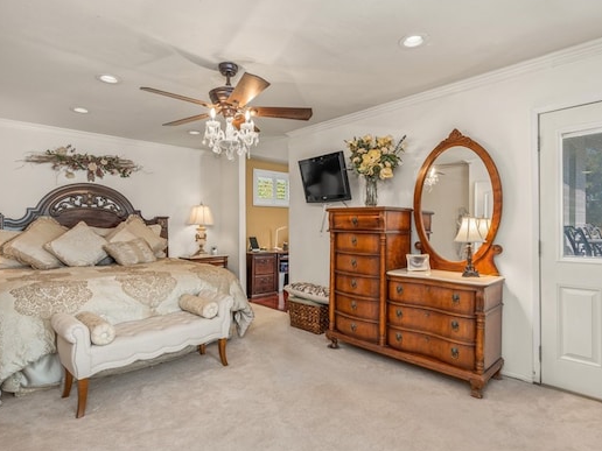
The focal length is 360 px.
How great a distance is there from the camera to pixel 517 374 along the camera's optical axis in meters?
2.89

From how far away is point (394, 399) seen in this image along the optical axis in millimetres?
2582

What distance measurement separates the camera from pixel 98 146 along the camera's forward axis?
5035 millimetres

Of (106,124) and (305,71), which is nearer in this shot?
(305,71)

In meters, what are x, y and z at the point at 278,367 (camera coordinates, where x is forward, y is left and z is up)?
(3.17, 0.20, -1.24)

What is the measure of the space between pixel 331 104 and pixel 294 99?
42cm

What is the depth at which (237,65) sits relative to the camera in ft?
9.21

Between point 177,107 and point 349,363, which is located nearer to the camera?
point 349,363

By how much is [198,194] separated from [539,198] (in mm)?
4765

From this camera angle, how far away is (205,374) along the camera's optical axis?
3047 mm

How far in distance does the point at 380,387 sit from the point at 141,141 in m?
4.66

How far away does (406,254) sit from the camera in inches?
137

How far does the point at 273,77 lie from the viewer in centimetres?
304

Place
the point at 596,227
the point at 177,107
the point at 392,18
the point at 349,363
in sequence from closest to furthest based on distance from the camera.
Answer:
1. the point at 392,18
2. the point at 596,227
3. the point at 349,363
4. the point at 177,107

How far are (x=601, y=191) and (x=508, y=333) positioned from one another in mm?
1259

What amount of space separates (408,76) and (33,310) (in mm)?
3453

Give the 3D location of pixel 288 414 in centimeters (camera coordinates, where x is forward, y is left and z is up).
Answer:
(239, 8, -125)

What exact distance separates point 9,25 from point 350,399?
3.29 meters

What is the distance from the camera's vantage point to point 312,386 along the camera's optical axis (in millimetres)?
2796

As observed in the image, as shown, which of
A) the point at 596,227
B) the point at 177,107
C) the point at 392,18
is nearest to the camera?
the point at 392,18

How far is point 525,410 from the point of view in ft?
7.92

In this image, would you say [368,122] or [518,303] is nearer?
[518,303]

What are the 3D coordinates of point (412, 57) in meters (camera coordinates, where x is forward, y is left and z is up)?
(2.71, -0.83, 1.25)
